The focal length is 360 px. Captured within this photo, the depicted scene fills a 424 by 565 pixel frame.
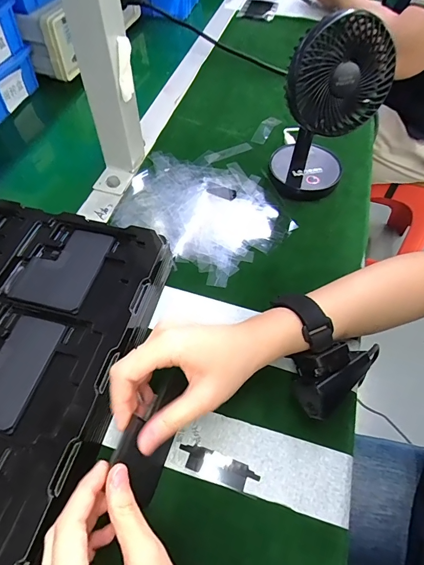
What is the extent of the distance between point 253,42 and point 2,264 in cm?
81.5

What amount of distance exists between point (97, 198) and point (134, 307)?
0.662 ft

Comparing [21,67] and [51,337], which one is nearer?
[51,337]

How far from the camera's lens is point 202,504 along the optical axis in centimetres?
27.6

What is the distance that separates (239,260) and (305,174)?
157 mm

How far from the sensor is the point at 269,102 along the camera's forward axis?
597mm

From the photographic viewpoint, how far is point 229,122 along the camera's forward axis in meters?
0.573

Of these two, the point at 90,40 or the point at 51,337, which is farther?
the point at 90,40

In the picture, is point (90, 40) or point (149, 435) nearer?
point (149, 435)

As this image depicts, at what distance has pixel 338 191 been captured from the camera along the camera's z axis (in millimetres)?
490

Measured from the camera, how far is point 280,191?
1.526 ft

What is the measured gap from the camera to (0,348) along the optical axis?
0.301m

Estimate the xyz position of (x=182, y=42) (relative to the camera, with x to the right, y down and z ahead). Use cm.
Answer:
(-6.7, -53.4, 80.0)

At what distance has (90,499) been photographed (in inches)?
8.29

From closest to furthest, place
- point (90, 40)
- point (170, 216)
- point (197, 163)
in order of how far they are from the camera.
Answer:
point (90, 40)
point (170, 216)
point (197, 163)

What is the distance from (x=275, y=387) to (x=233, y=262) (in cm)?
14.5

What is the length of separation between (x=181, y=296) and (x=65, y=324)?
0.119 m

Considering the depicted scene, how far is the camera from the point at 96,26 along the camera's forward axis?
1.109 feet

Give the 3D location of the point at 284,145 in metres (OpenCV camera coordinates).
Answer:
(0.103, -0.195, 0.509)

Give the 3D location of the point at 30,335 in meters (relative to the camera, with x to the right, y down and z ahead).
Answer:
(-0.154, 0.045, 0.305)

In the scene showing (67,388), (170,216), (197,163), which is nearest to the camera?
(67,388)

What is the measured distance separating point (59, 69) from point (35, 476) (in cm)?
59.2

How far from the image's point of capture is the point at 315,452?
29.8 cm
